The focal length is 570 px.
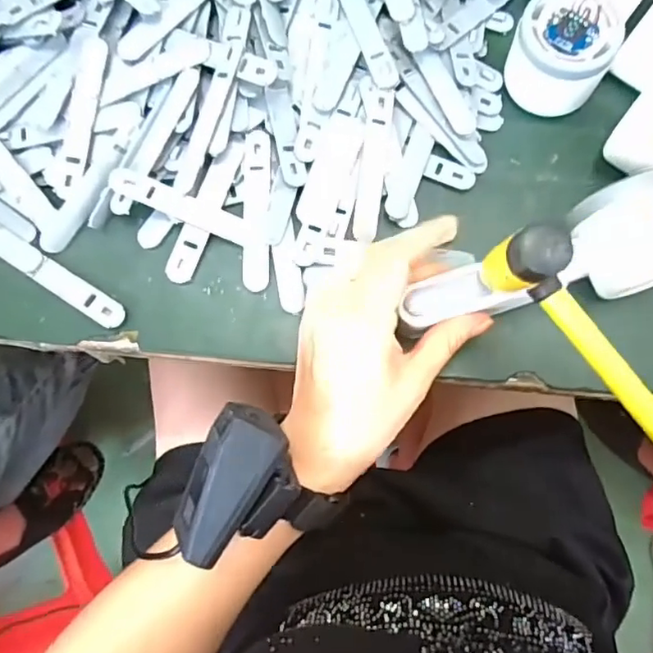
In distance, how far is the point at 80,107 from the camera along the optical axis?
343 mm

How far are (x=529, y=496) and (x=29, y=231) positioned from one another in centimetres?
37.9

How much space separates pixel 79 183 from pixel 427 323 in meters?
0.222

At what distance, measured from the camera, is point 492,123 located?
358 mm

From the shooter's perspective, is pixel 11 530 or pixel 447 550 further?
pixel 11 530

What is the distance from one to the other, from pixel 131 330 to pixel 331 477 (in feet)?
0.482

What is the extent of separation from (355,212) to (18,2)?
242mm

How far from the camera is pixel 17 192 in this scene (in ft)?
1.149

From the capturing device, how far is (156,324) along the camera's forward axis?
339mm

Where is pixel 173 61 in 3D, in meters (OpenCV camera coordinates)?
(-0.092, -0.161, 0.347)

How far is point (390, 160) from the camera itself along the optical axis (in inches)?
13.53

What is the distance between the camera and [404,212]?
34.0 centimetres

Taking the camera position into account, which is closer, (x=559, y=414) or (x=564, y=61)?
(x=564, y=61)

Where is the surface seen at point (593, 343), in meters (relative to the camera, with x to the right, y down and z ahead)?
(0.121, 0.008, 0.251)

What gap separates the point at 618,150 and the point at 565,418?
9.02 inches

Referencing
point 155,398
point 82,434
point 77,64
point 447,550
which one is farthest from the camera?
point 82,434

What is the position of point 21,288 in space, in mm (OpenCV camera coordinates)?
(-176, -22, 341)

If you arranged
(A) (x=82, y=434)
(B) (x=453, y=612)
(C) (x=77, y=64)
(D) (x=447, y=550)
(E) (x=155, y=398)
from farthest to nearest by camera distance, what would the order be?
(A) (x=82, y=434) → (E) (x=155, y=398) → (D) (x=447, y=550) → (C) (x=77, y=64) → (B) (x=453, y=612)

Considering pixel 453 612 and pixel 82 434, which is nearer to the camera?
pixel 453 612

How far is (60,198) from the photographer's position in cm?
34.6

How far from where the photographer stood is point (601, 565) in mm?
409

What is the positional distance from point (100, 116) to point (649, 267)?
32.8 centimetres

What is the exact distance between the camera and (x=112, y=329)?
0.333 metres
